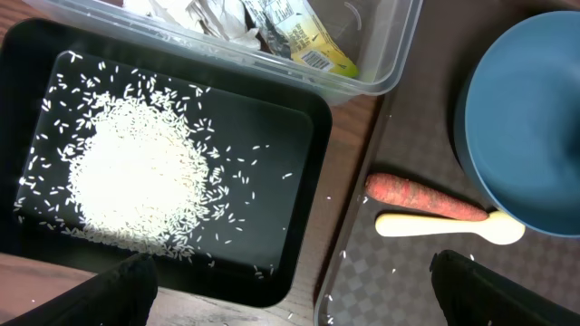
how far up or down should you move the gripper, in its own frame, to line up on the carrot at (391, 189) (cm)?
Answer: Down: 6.8 centimeters.
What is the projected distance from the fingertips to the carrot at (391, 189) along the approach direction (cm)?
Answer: About 16.1 centimeters.
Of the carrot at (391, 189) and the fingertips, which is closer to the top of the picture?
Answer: The carrot at (391, 189).
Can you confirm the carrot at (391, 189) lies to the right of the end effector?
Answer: yes
